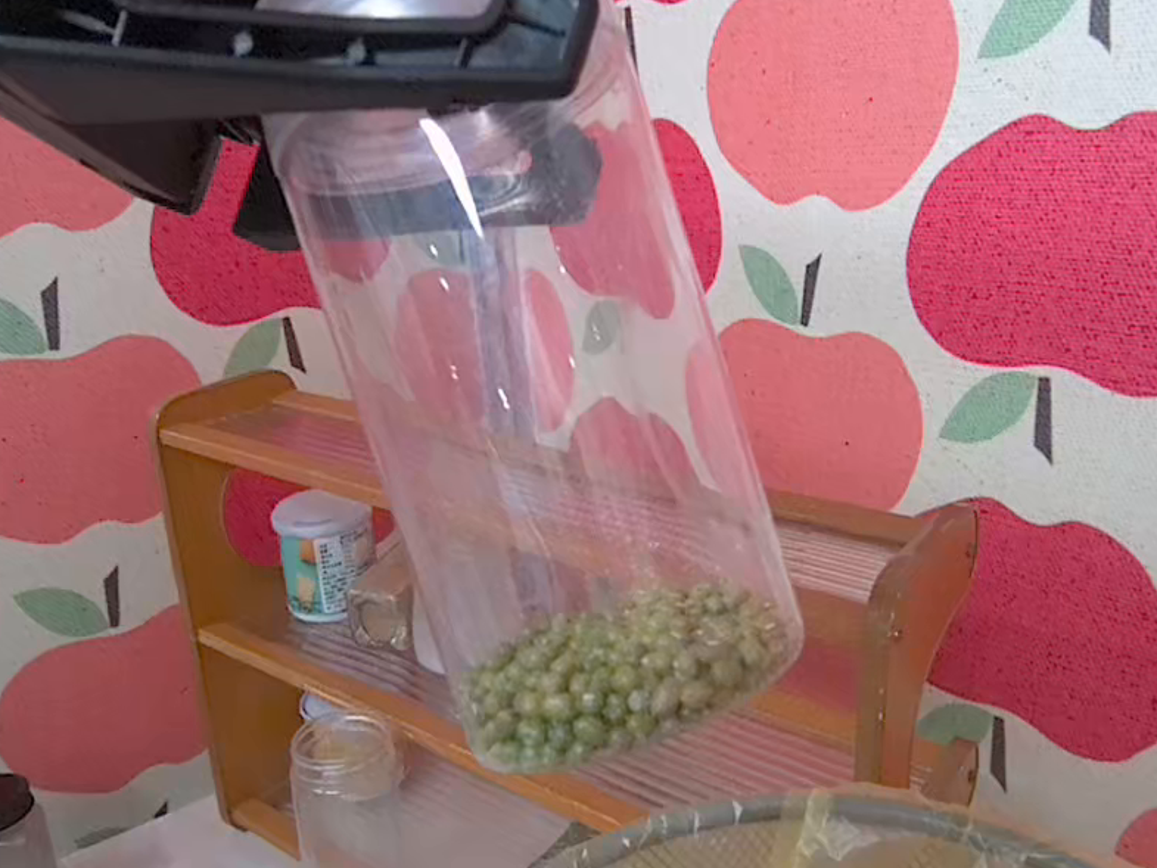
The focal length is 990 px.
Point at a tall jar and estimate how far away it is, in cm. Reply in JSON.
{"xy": [497, 251], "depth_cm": 14.6}
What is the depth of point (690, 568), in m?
0.156
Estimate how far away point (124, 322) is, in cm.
71.8
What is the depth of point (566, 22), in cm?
13.6
